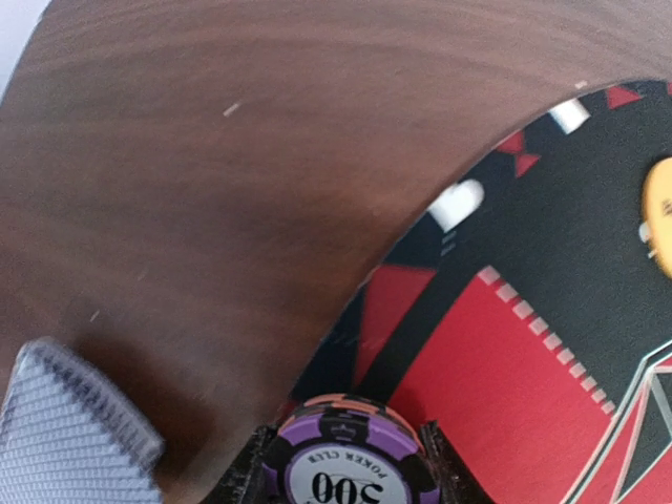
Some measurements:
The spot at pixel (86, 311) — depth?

10.3 cm

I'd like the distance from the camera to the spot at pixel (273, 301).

10.1 cm

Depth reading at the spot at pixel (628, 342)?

9.5 cm

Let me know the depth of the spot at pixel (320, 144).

10.4 cm

